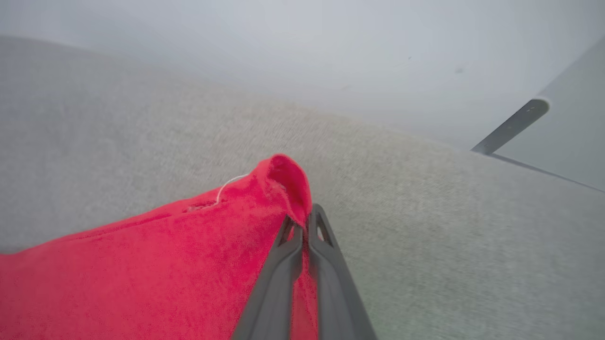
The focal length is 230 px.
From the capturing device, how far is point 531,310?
139 millimetres

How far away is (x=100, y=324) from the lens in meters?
0.12

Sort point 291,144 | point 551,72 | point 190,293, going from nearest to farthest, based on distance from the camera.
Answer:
1. point 190,293
2. point 291,144
3. point 551,72

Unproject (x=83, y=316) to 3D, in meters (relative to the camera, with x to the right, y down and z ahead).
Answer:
(-0.121, 0.081, 0.123)

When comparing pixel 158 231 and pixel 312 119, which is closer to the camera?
pixel 158 231

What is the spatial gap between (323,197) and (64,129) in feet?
0.73

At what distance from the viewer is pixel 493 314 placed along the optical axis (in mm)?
138

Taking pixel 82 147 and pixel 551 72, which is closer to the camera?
pixel 82 147

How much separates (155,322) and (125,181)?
101 millimetres

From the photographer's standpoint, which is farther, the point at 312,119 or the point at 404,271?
the point at 312,119

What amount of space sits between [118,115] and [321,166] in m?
0.18

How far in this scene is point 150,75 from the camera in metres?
0.22

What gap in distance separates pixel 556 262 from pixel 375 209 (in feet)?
0.43

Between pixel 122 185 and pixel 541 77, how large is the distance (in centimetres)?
43.6

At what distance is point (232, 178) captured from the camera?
6.77 inches

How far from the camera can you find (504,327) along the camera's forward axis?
0.443 ft

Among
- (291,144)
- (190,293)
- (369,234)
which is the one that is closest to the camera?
(190,293)

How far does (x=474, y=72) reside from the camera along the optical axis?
0.28m

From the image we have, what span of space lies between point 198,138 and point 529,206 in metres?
0.26

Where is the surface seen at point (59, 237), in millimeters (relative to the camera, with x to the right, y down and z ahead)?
(-165, 46, 152)

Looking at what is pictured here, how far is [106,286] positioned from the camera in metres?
0.13

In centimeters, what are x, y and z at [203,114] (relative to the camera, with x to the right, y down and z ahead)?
(-8.2, -4.7, 19.7)

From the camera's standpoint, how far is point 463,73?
286mm
